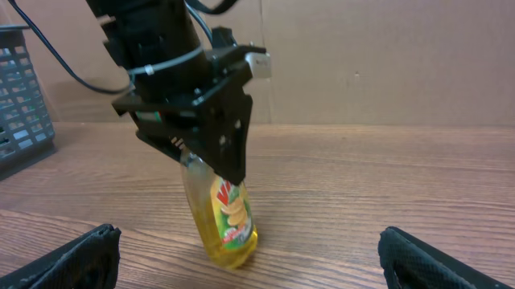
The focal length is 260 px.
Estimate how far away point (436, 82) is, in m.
0.507
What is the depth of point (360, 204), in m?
0.360
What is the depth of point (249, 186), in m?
0.423
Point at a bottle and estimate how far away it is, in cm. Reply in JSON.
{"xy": [217, 197], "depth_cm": 22.3}
